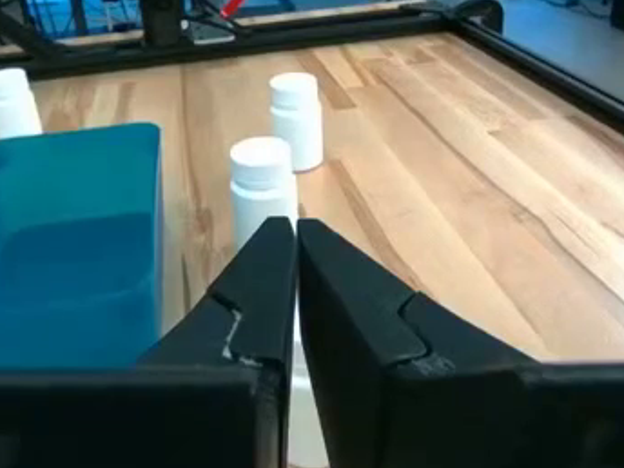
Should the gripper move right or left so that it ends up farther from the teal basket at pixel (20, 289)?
right

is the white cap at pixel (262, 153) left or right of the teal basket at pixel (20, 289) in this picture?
right

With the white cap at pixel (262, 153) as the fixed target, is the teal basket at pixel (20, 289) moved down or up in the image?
up

